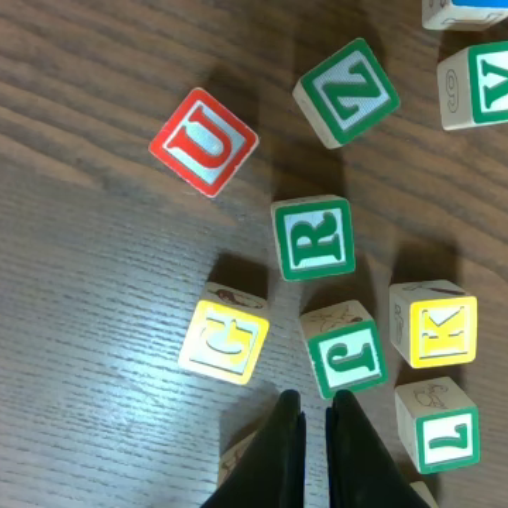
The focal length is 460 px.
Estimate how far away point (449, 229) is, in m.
0.220
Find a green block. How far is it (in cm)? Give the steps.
Pixel: (313, 220)
Edge pixels: (309, 197), (319, 277)
Apparent size = sqrt((319 - 309)^2 + (277 - 197)^2) = 81 px
Real size: about 3.2 cm
Depth = focal length * real size / apparent size = 460 * 3.2 / 81 = 18.2 cm
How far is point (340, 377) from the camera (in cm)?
19.4
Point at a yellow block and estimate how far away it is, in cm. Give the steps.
Pixel: (442, 318)
Edge pixels: (411, 332), (476, 332)
Apparent size = 476 - 411 = 65 px
Real size: about 2.9 cm
Depth = focal length * real size / apparent size = 460 * 2.9 / 65 = 20.5 cm
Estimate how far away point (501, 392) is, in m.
0.241
